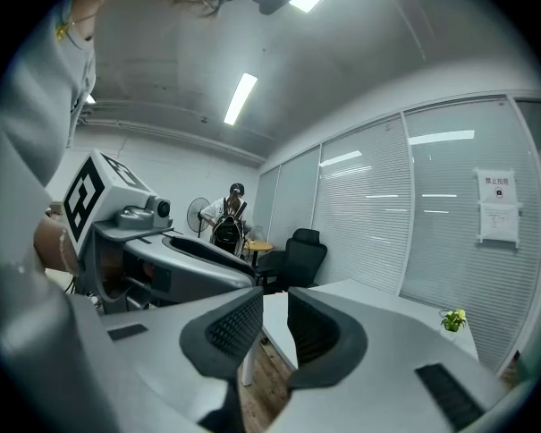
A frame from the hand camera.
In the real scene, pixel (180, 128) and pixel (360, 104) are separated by 365 centimeters, point to point.
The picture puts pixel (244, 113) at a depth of 248 centimeters.
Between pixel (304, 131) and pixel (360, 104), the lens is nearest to pixel (360, 104).
